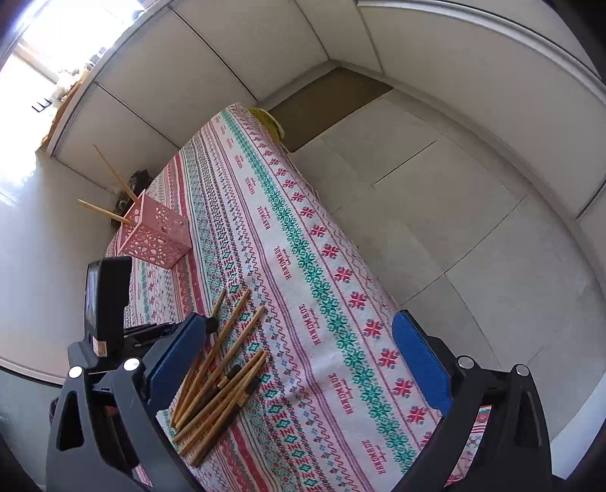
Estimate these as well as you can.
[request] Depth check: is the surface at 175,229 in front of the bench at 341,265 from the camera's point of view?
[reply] No.
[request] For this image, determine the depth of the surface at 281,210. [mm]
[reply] Approx. 271 mm.
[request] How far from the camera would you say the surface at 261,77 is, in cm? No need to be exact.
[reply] Approx. 79 cm.
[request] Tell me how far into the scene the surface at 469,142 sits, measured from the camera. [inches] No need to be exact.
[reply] Approx. 19 in.
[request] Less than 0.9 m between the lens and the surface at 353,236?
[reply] Yes.
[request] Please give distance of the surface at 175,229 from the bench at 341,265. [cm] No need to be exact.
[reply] Approx. 26 cm.
